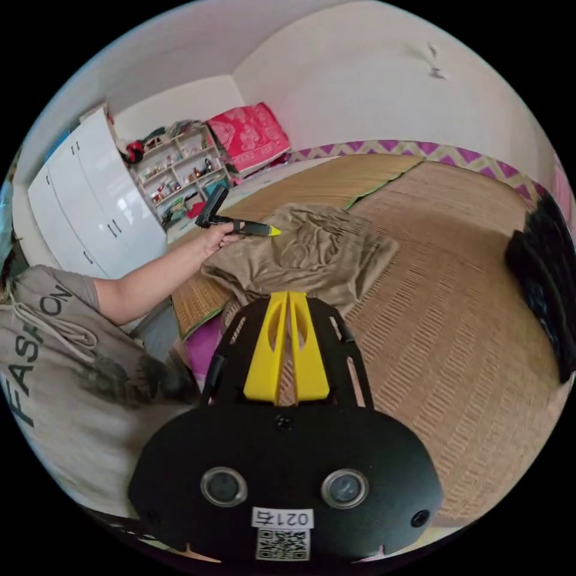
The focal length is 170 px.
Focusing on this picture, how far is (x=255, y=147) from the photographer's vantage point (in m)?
1.811

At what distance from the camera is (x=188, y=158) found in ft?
5.485

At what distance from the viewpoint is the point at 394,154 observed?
1176 millimetres

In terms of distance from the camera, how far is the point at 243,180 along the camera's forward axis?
80.73 inches

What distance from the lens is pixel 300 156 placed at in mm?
1997

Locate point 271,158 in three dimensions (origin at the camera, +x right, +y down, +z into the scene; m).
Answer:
(-0.280, -1.904, 1.957)

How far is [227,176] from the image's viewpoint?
81.38 inches

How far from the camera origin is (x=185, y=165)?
5.752 ft

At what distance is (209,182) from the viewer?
6.751 ft

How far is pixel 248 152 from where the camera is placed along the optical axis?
1812 mm
